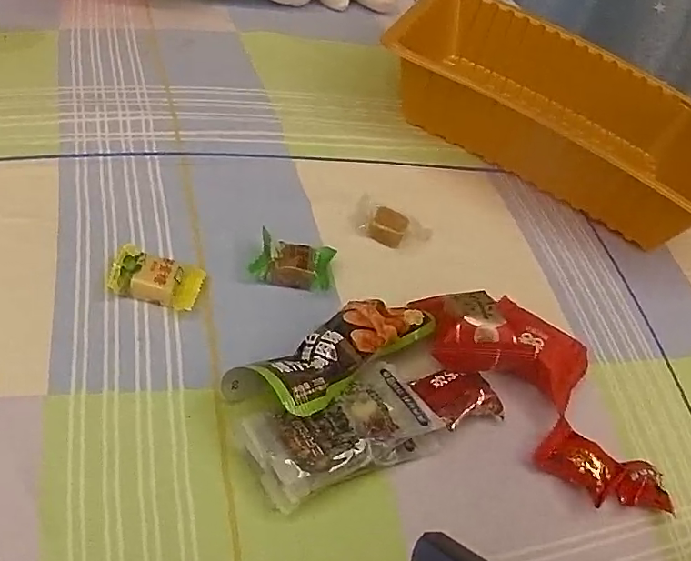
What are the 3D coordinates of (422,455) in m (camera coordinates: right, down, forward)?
(0.037, 0.080, 0.310)

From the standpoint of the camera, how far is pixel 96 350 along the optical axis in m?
0.300

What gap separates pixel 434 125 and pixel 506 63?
0.167 metres

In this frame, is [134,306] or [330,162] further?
[330,162]

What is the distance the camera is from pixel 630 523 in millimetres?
316

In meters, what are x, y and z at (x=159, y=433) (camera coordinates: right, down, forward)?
(-0.080, 0.066, 0.280)

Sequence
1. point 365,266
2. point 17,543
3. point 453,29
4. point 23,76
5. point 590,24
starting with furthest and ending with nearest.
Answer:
1. point 590,24
2. point 453,29
3. point 23,76
4. point 365,266
5. point 17,543

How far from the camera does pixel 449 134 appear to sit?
1.627 feet

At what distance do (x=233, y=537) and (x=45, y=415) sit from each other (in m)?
0.098

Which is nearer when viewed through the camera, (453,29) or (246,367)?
(246,367)

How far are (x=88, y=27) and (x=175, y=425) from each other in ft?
1.237

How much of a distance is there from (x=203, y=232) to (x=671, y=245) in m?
0.374

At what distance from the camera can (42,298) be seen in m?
0.312

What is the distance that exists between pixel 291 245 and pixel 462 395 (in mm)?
120

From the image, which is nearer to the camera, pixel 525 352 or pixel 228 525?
pixel 228 525

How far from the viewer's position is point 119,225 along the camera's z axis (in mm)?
361

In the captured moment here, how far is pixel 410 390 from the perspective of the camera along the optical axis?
31.1cm

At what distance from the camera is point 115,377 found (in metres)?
0.293

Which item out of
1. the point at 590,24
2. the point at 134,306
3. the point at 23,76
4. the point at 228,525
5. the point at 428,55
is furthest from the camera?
the point at 590,24

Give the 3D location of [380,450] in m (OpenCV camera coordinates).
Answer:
(0.016, 0.071, 0.283)

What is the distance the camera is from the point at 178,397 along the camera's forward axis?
0.295m

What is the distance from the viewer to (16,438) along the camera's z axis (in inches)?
10.13

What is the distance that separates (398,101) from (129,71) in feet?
0.679
